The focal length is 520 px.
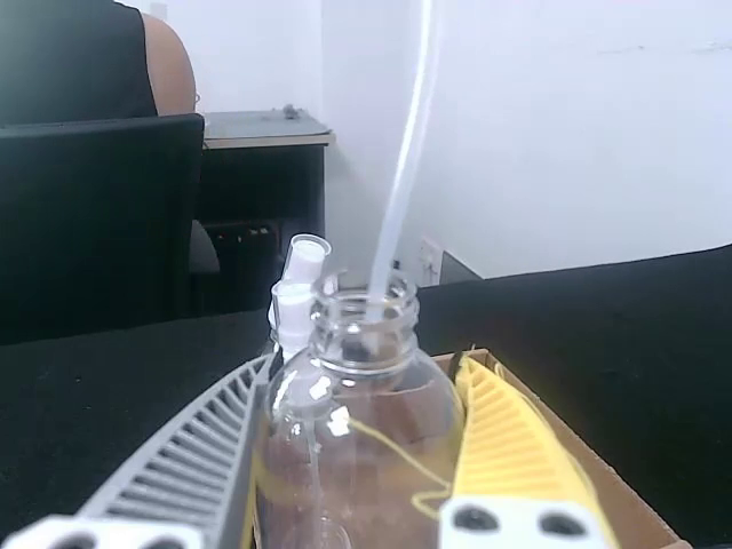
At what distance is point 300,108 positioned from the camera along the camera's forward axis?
177.4 cm

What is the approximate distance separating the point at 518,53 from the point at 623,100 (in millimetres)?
239

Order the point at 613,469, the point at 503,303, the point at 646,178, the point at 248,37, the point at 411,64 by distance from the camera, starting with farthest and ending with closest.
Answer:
the point at 248,37
the point at 411,64
the point at 646,178
the point at 503,303
the point at 613,469

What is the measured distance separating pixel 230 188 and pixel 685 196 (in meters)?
1.153

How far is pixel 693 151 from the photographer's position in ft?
2.027

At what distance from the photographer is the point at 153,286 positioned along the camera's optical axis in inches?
26.01

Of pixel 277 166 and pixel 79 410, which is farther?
pixel 277 166

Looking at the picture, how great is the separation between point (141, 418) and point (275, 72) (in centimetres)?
156.6

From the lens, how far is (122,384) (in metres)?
0.375

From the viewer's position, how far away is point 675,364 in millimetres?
406

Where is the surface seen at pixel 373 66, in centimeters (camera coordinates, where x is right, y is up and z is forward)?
(5.5, 54.0, 140.6)

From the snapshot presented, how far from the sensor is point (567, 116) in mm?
801

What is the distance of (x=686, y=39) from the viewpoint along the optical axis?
1.930ft

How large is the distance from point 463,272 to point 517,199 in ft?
0.893

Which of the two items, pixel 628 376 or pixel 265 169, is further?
pixel 265 169

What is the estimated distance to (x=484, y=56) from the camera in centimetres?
97.1

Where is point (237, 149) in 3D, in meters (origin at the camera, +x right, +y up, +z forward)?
(-0.325, 0.331, 1.463)

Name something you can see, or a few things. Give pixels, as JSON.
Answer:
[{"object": "glass bottle", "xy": [349, 447]}]
